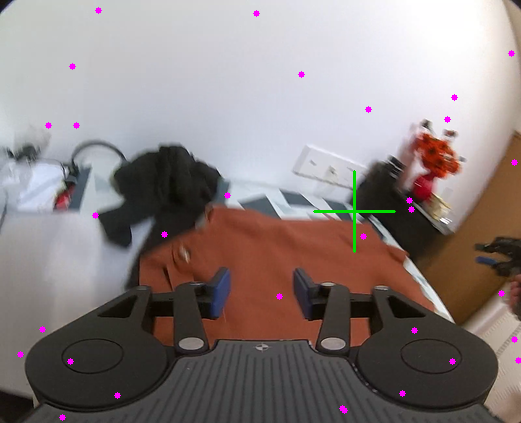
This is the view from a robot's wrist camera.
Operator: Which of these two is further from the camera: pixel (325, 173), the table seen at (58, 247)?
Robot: pixel (325, 173)
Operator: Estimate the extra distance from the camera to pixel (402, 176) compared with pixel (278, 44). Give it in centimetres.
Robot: 46.9 centimetres
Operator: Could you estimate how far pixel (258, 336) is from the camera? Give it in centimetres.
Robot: 32.2 centimetres
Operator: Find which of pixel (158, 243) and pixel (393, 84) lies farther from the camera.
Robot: pixel (393, 84)
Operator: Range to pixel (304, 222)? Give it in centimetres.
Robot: 62.7 centimetres
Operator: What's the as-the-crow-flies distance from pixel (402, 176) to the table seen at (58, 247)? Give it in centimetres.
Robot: 117.5 centimetres
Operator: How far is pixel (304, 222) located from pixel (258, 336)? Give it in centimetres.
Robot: 36.3 centimetres
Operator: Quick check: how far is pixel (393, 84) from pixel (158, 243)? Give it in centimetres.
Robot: 82.5 centimetres
